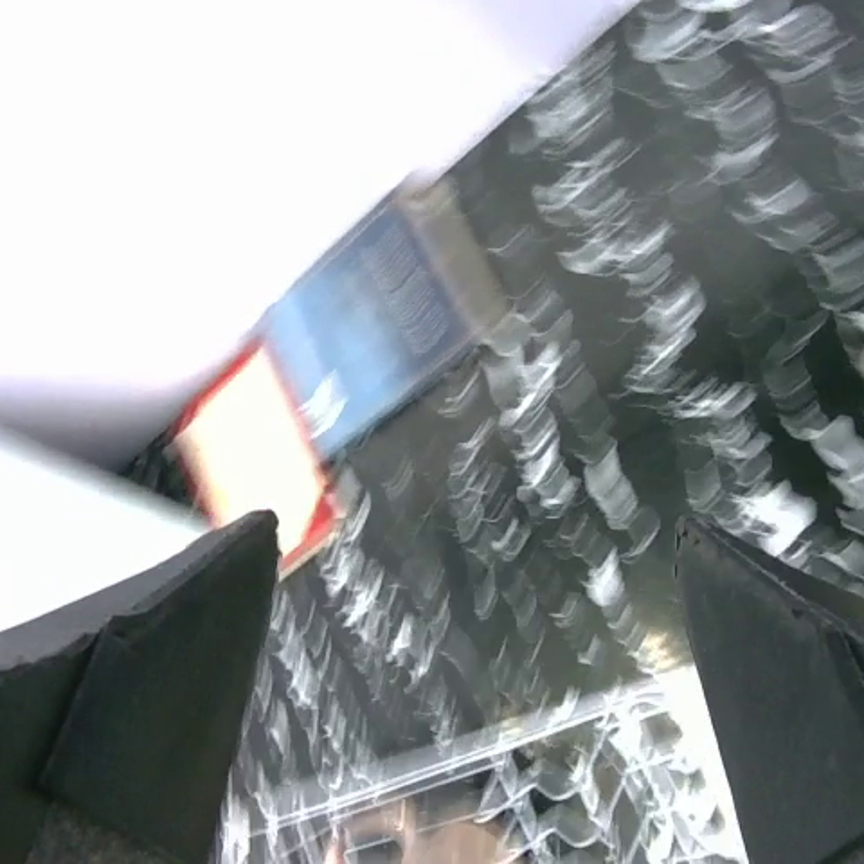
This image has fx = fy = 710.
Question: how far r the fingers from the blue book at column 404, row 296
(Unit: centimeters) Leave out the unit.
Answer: 44.1

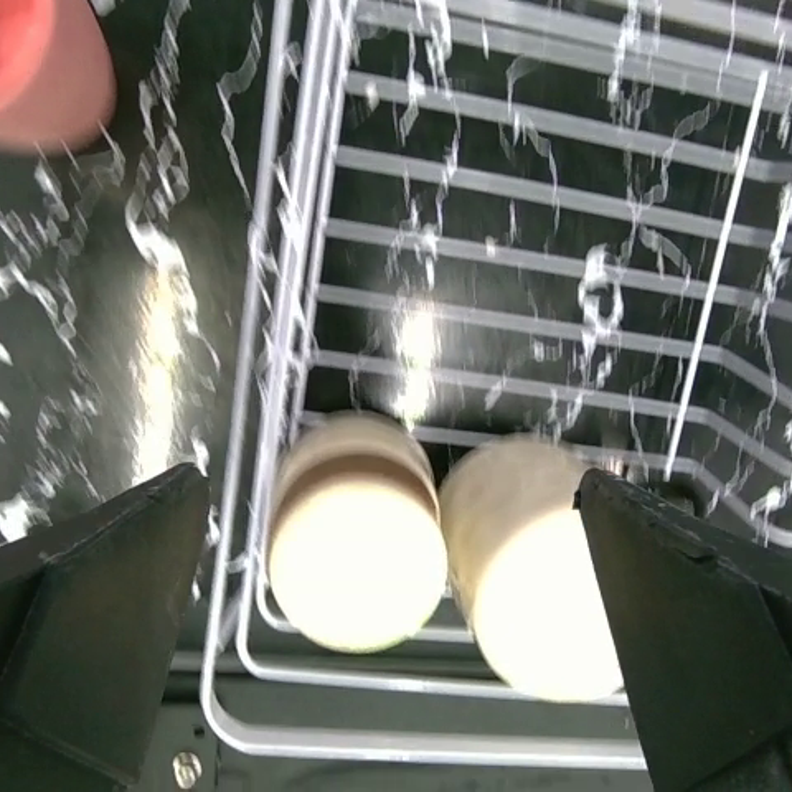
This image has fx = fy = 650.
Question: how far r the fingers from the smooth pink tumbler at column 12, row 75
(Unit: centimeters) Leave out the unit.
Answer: 16.7

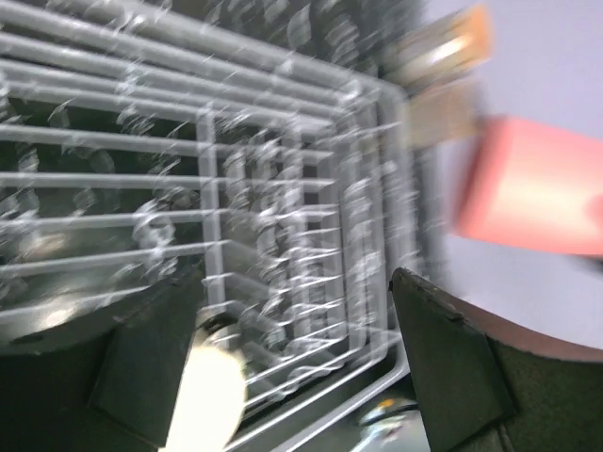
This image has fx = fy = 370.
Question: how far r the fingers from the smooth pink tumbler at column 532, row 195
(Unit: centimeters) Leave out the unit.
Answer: 13.6

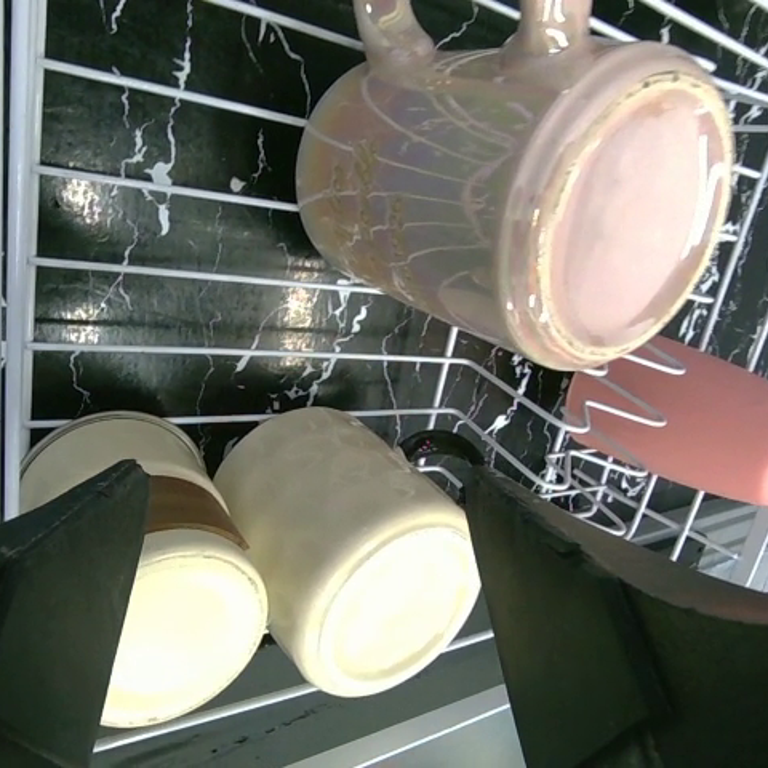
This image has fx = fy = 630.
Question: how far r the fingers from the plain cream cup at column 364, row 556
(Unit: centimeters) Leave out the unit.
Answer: 6.4

